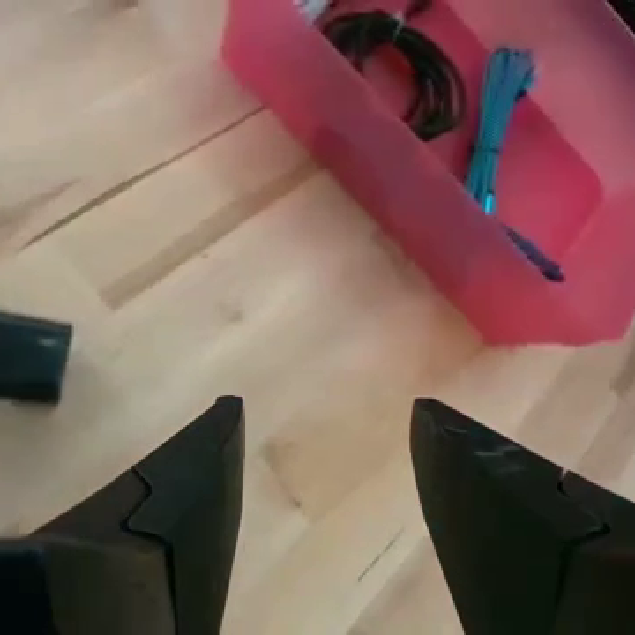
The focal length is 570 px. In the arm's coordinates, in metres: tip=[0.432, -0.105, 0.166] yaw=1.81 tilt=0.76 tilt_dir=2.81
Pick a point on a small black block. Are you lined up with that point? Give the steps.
Small black block: pixel (9, 353)
Where the gripper would land if lowered straight down: (139, 455)
Offset right in the picture ≈ -0.055 m
Offset up in the picture ≈ 0.033 m
Picture right, in the arm's axes = (cos(yaw), sin(yaw)) = (cos(1.81), sin(1.81)) = (-0.237, 0.972)
Picture up, in the arm's axes = (-sin(yaw), cos(yaw)) = (-0.972, -0.237)
Move = offset right · picture right + offset up · picture up = -0.055 · (-0.237, 0.972) + 0.033 · (-0.972, -0.237) = (-0.019, -0.061) m
Goal = tip + move = (0.432, -0.105) + (-0.019, -0.061) = (0.413, -0.166) m
Length of the move = √((-0.019)² + (-0.061)²) = 0.064 m
Lined up (within 0.02 m)? 0.064 ≥ 0.02, so no
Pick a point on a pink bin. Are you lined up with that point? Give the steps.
Pink bin: pixel (485, 265)
Where the gripper would land if lowered straight down: (139, 455)
Offset right in the picture ≈ 0.149 m
Offset up in the picture ≈ 0.090 m
Picture right, in the arm's axes = (cos(yaw), sin(yaw)) = (cos(1.81), sin(1.81)) = (-0.237, 0.972)
Picture up, in the arm's axes = (-sin(yaw), cos(yaw)) = (-0.972, -0.237)
Move = offset right · picture right + offset up · picture up = 0.149 · (-0.237, 0.972) + 0.090 · (-0.972, -0.237) = (-0.123, 0.123) m
Goal = tip + move = (0.432, -0.105) + (-0.123, 0.123) = (0.309, 0.018) m
Length of the move = √((-0.123)² + 0.123²) = 0.174 m
Lined up (within 0.02 m)? 0.174 ≥ 0.02, so no
